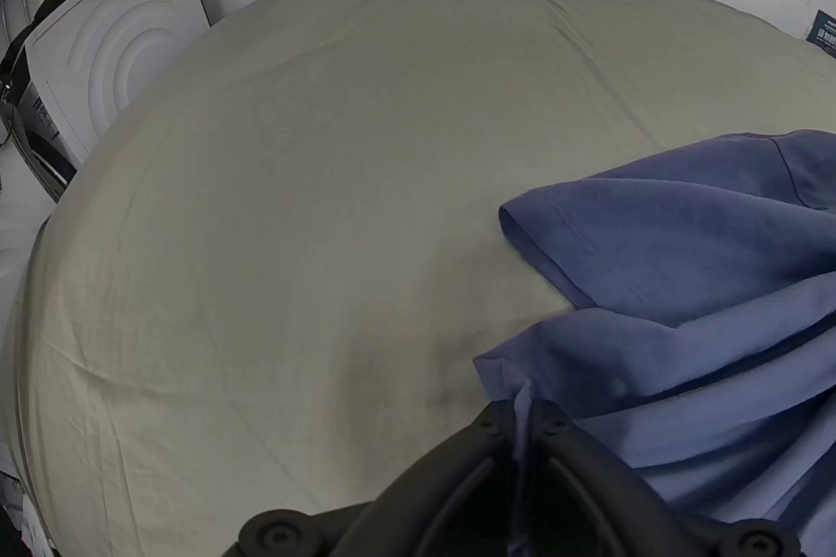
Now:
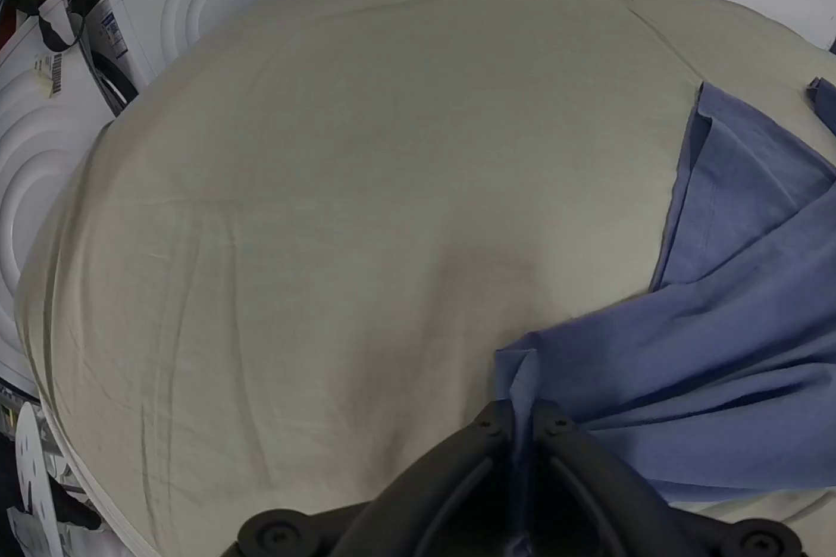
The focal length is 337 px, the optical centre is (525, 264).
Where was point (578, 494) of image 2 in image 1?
on the gripper
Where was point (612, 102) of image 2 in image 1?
[477, 220]
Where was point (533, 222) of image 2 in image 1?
[333, 477]
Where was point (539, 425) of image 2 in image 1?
on the gripper
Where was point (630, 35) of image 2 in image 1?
[543, 69]
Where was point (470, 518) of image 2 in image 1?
on the gripper
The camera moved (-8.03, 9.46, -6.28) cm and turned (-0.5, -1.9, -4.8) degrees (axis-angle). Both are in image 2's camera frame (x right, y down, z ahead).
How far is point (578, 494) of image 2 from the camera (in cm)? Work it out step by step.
Same point in image 1: it moves with the camera, so can't triangulate
Depth ≈ 6.5 cm
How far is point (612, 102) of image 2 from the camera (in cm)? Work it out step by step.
Same point in image 1: (477, 220)
Lens distortion: too large to triangulate
Depth ≈ 22.5 cm
